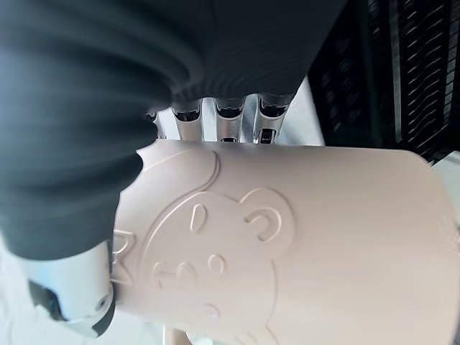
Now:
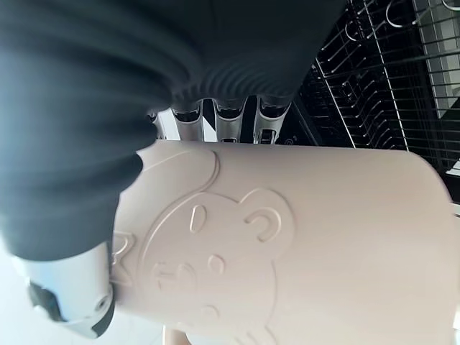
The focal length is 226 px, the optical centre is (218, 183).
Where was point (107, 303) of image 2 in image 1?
on the gripper
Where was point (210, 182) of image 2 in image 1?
moved
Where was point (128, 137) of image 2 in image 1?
on the gripper
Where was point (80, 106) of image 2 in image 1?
on the gripper
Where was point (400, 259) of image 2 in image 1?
out of view
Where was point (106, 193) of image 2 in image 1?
on the gripper
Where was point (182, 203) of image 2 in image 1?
moved
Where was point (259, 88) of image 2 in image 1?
on the gripper
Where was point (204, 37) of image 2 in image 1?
on the gripper
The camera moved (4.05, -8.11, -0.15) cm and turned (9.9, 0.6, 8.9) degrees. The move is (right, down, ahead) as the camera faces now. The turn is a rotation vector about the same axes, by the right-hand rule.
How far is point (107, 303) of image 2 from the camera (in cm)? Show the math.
In image 1: it moves with the camera, so can't triangulate
Depth by eye ≈ 8.8 cm
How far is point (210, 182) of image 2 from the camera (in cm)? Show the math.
In image 1: it moved, so can't triangulate
Depth by eye ≈ 9.3 cm
